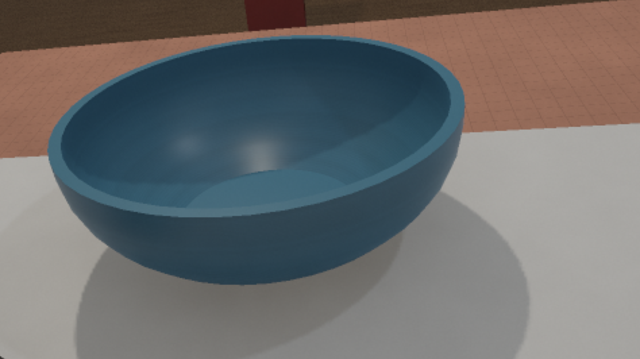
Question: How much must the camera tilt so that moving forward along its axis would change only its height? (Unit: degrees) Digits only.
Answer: 60

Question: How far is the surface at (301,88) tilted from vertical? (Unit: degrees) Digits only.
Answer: 27

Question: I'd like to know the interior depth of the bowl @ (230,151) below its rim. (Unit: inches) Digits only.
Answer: 2

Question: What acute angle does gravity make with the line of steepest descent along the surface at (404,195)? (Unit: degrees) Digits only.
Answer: 8

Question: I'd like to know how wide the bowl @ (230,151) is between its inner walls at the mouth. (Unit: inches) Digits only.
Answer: 5

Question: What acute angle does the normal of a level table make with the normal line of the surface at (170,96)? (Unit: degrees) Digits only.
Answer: 73

